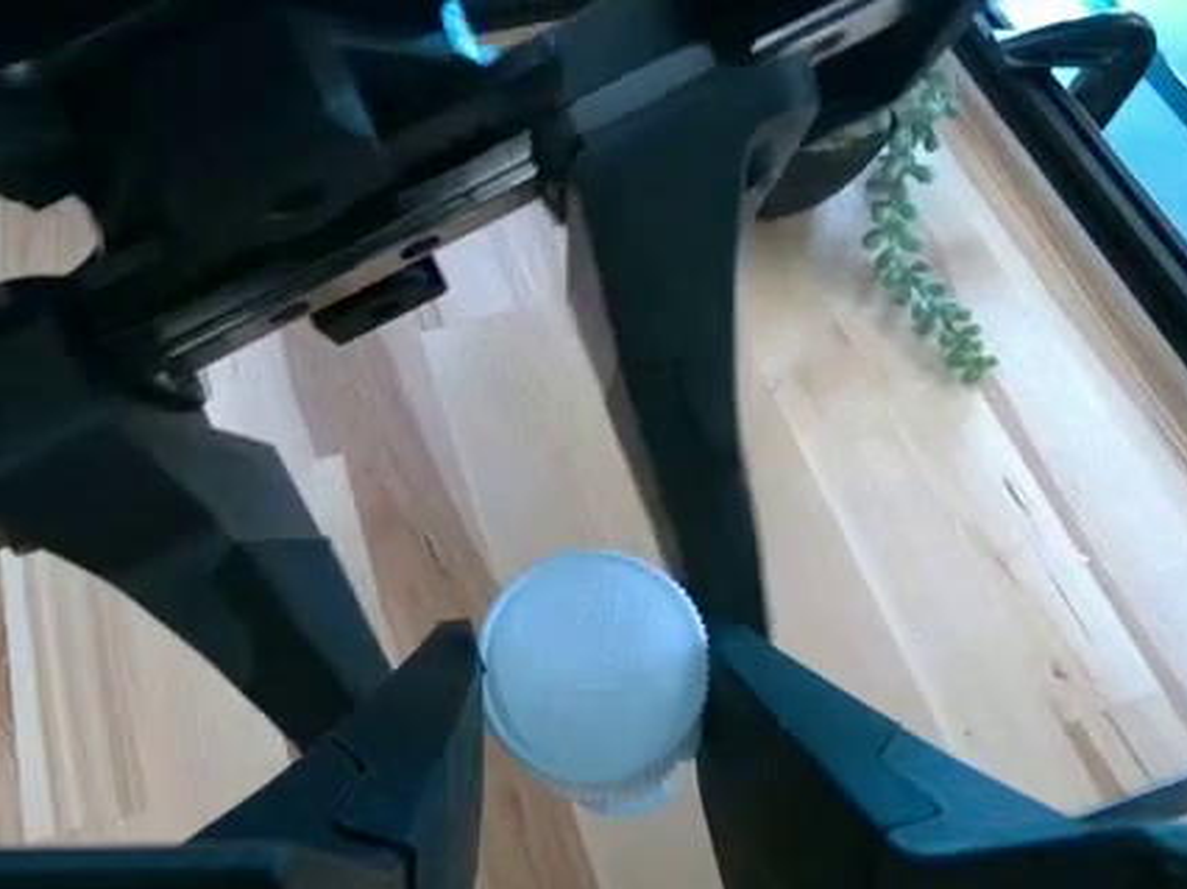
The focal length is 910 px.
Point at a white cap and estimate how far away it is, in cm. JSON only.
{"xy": [594, 659], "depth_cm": 10.2}
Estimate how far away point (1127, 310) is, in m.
0.41
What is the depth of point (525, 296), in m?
0.40
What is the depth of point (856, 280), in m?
0.41
